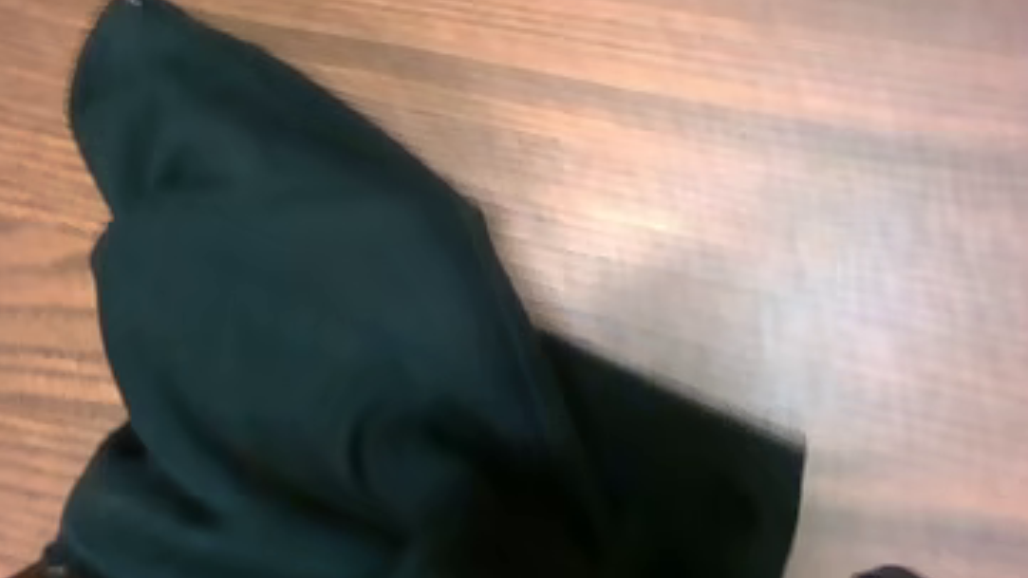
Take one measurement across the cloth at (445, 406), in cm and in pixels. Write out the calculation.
True span ~ 17.6 cm
Endpoints: (125, 393), (728, 419)
Apparent span = sqrt((728 - 125)**2 + (419 - 393)**2) = 604 px
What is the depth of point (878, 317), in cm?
27.1
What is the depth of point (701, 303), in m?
0.28
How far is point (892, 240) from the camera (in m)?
0.27
